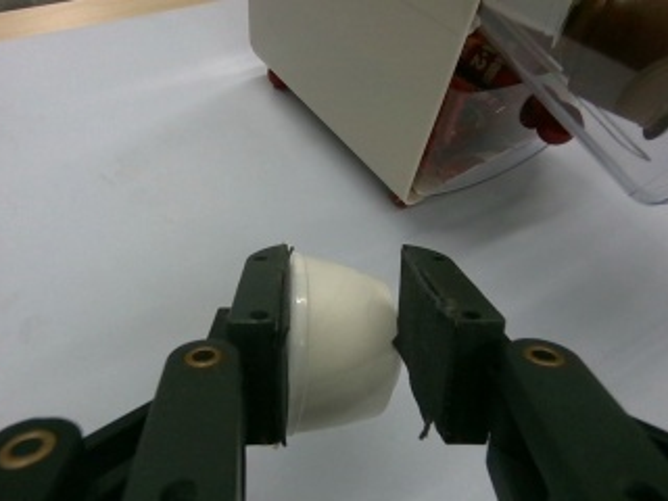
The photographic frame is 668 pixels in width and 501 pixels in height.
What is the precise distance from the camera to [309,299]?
0.321 feet

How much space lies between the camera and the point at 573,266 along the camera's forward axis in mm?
235

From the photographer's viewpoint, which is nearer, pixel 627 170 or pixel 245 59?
pixel 627 170

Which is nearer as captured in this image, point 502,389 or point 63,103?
point 502,389

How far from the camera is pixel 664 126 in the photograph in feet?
0.413

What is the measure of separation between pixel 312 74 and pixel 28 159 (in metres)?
0.160

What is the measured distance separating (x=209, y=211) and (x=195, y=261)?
0.031 metres

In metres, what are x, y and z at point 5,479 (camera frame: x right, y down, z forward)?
(-0.037, 0.026, 0.049)

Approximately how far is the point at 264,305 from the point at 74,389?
132 millimetres

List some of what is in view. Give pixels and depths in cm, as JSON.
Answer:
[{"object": "white capsule", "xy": [339, 339], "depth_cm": 9.6}]

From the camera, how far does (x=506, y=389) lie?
7.0 centimetres

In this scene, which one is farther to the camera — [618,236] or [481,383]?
[618,236]

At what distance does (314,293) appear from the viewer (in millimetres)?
101

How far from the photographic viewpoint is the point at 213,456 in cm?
5.2

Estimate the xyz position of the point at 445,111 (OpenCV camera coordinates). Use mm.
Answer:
(44, -55, 180)

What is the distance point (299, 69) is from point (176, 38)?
0.133 metres

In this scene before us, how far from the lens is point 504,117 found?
198 mm

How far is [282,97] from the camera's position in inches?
11.53
